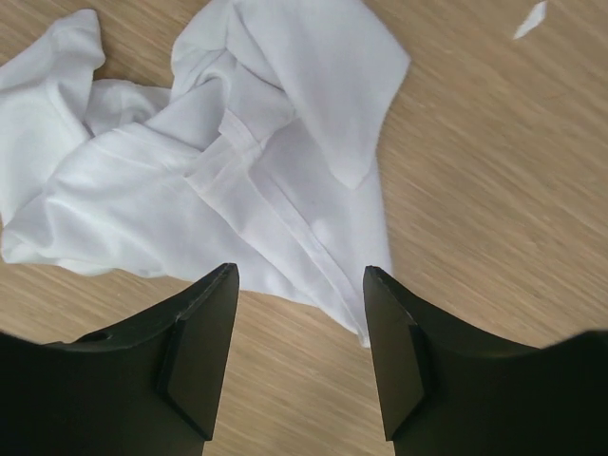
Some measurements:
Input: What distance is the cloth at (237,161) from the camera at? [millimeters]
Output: Close to 248 mm.
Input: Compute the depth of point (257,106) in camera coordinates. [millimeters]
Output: That's 237 mm.
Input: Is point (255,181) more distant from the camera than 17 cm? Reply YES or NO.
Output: YES
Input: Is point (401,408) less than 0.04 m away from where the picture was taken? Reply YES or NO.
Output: NO
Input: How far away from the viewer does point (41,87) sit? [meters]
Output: 0.223 m, roughly.
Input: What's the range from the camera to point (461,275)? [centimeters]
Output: About 32.3 cm from the camera.
